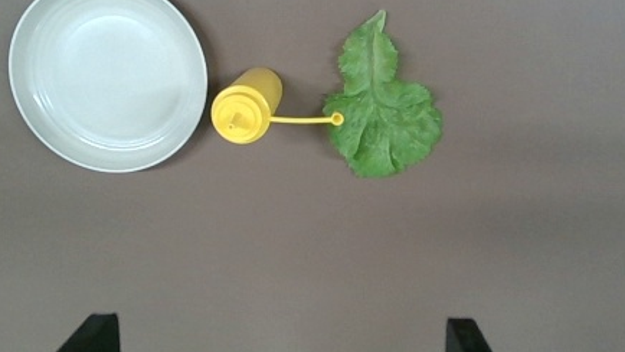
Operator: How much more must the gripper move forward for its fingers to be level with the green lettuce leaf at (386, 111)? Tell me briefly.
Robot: Roughly 41.6cm.
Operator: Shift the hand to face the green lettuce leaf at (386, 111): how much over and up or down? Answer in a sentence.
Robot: Move 7.8cm to the right and 2.8cm up to align with the green lettuce leaf at (386, 111).
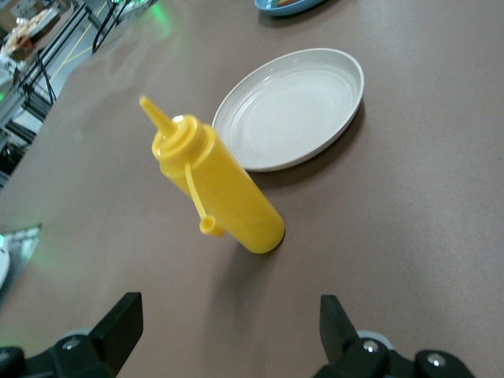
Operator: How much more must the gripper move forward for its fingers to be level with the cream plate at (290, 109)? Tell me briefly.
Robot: Roughly 24.4cm.
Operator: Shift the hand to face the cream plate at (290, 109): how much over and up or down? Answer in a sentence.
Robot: Move 6.0cm to the right and 13.6cm up to align with the cream plate at (290, 109).
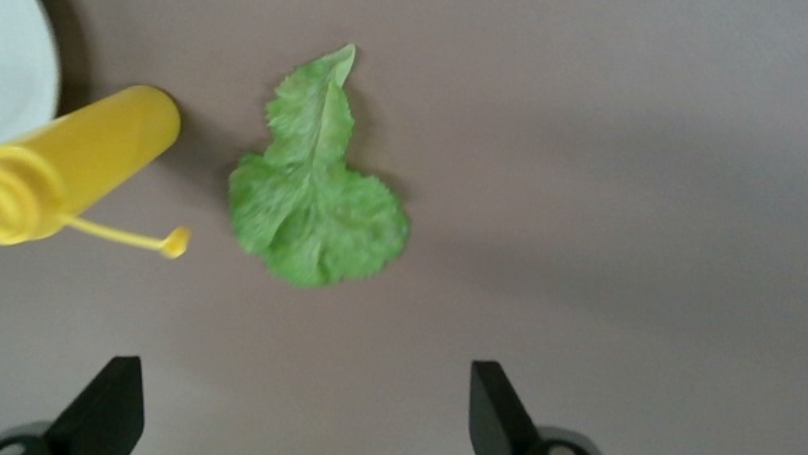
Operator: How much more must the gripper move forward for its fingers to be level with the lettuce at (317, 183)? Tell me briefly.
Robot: Roughly 20.7cm.
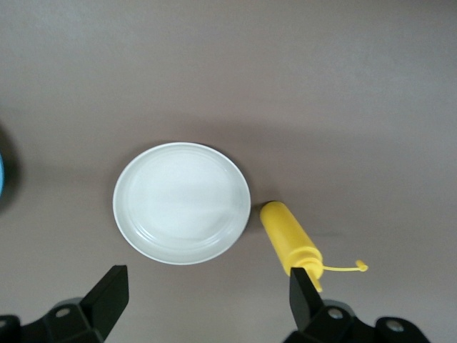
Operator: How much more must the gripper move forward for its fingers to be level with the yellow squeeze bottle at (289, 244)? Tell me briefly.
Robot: Roughly 17.4cm.
